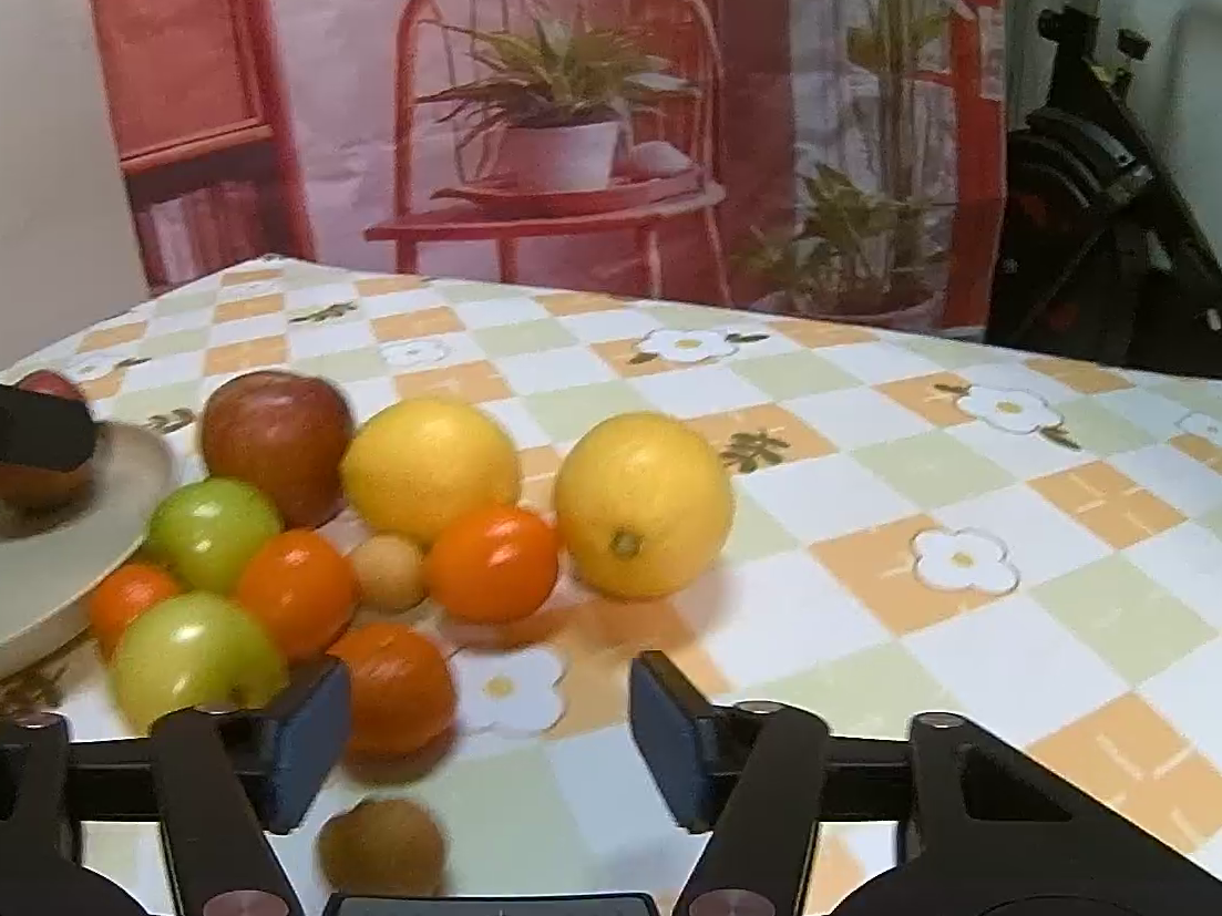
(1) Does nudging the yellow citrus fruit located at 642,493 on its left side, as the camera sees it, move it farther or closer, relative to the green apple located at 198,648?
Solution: Farther.
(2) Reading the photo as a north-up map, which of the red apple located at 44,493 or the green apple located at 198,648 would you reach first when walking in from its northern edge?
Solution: The red apple.
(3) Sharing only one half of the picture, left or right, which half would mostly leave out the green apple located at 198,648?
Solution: Right.
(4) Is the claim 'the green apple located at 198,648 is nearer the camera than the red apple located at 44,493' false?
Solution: No.
